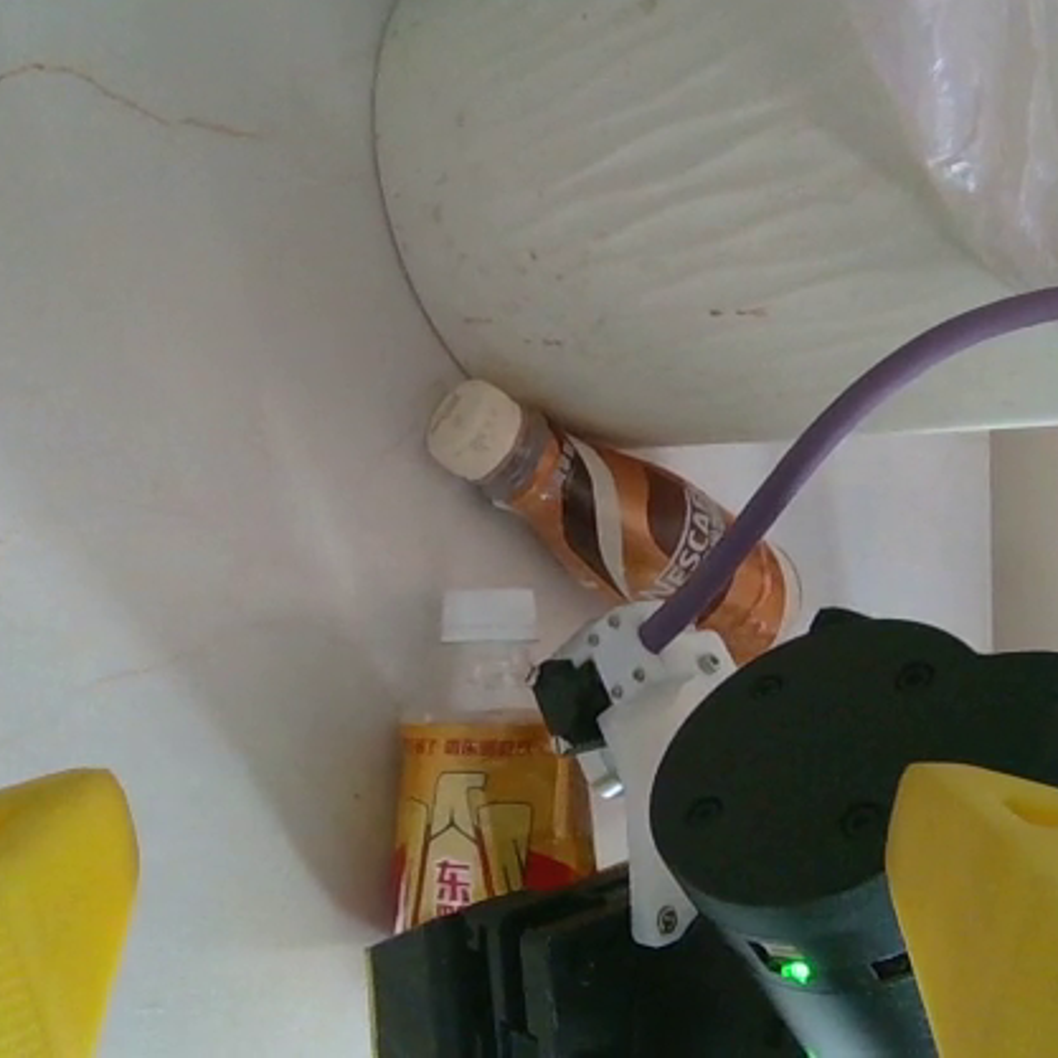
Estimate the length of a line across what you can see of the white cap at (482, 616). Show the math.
Real size ≈ 3.1 cm
Edge pixels: (442, 616), (536, 616)
Size in pixels = 536 - 442 = 94 px
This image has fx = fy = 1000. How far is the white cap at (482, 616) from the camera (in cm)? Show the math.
Distance = focal length · real size / size in pixels = 1000 · 3.1 / 94 = 33.0 cm
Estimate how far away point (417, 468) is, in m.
0.35
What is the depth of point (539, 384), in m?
0.33
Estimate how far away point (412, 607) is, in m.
0.34
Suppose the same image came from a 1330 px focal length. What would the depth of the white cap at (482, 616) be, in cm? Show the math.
Distance = focal length · real size / size in pixels = 1330 · 3.1 / 94 = 43.9 cm
